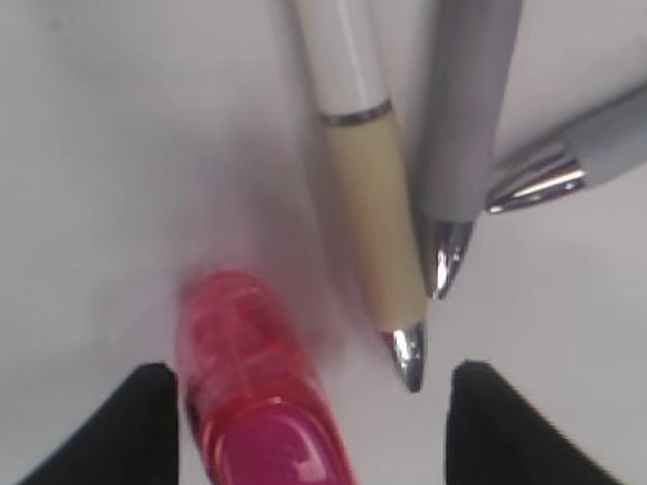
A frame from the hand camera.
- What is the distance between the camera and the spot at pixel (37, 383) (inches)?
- The camera is 5.4 inches from the spot at pixel (37, 383).
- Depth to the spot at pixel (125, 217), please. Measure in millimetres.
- The depth is 129 millimetres.
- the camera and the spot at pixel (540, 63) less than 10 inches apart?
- Yep.
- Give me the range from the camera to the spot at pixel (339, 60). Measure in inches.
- 4.7 inches.
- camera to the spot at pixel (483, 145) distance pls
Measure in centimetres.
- I'd estimate 13.1 centimetres.
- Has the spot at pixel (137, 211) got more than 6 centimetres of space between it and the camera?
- Yep.
